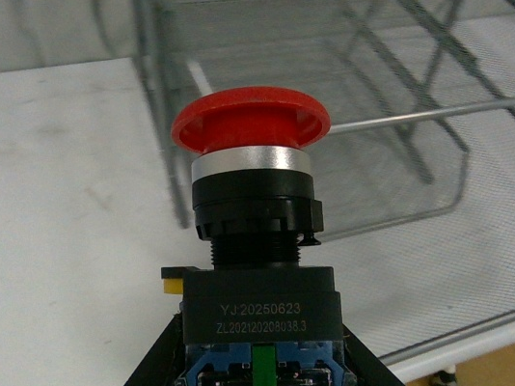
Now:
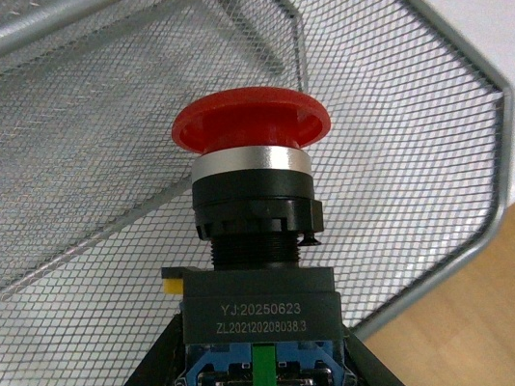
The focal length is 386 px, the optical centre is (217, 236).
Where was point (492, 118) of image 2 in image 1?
out of view
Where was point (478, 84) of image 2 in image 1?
out of view
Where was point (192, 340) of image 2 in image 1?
on the gripper
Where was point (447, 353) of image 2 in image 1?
out of view
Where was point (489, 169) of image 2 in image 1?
out of view
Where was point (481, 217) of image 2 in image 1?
out of view
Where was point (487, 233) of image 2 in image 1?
out of view
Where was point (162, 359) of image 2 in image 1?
on the gripper
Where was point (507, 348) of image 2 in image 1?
out of view
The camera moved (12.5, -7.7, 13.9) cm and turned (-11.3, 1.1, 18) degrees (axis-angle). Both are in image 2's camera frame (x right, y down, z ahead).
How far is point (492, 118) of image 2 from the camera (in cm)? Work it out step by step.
Match in image 1: out of view, so can't triangulate
Depth by eye ~ 13.6 cm
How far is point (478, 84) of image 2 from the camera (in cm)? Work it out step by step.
Match in image 1: out of view, so can't triangulate
Depth by eye ~ 13.6 cm
